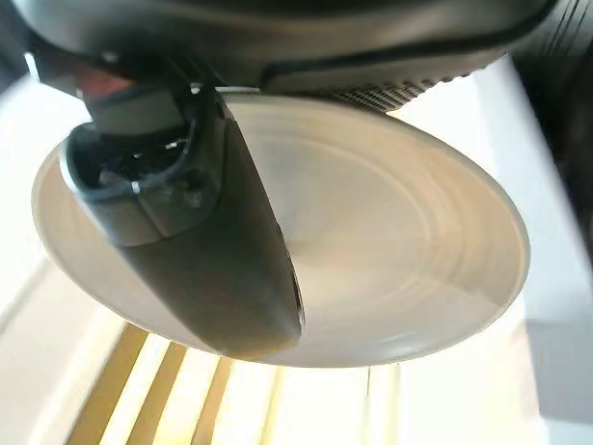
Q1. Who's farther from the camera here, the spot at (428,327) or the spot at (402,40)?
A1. the spot at (428,327)

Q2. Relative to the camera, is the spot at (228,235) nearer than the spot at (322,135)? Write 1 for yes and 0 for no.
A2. 1

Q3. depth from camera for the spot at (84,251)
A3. 13.8 cm

